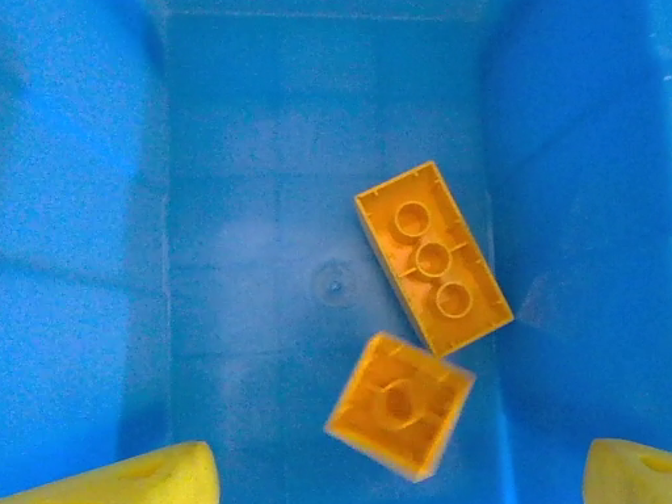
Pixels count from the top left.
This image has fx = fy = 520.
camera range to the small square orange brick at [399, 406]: 6 inches
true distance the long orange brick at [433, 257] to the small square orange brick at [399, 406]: 2 inches
